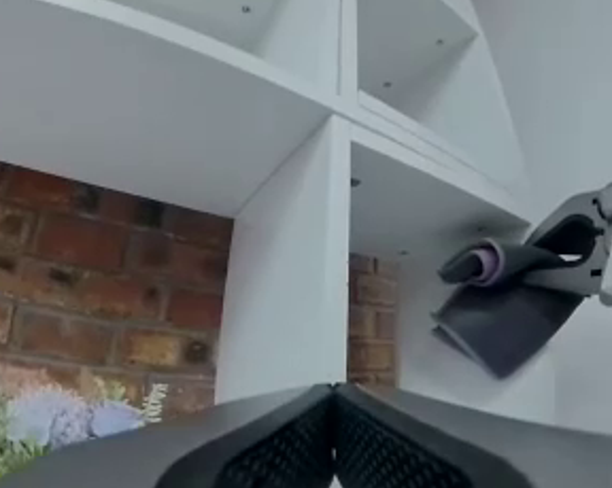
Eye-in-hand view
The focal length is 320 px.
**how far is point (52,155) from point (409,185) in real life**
About 35 centimetres.

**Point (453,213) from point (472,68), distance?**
About 30 centimetres.

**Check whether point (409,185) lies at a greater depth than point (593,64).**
No.

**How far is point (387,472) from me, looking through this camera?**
About 8 centimetres.

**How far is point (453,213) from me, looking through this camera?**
About 30 centimetres.

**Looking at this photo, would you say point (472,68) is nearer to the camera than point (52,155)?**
No.

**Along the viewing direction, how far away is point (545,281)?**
About 25 centimetres.

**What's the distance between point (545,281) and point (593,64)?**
About 74 centimetres.

